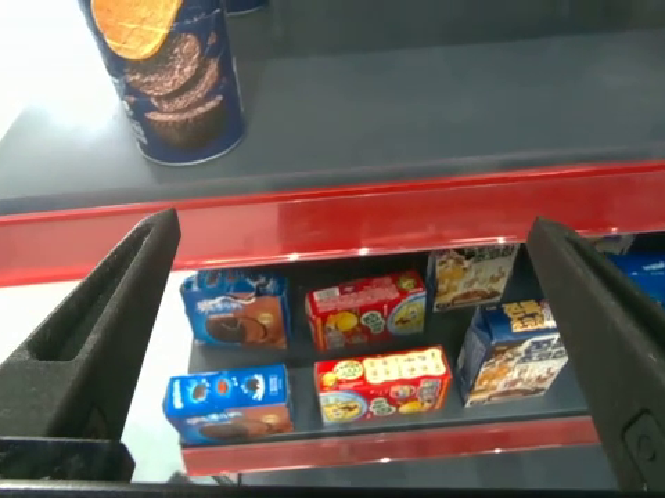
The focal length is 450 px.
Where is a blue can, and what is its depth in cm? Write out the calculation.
Location: (169, 69)
Opposite edges: (115, 85), (233, 66)
Apparent size = √((233 - 115)² + (85 - 66)²) = 120 px
Physical size ≈ 5.6 cm
Depth = focal length × physical size / apparent size = 450 × 5.6 / 120 = 21.0 cm
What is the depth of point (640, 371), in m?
0.08
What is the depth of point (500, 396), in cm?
52.7
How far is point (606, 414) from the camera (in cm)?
9.2
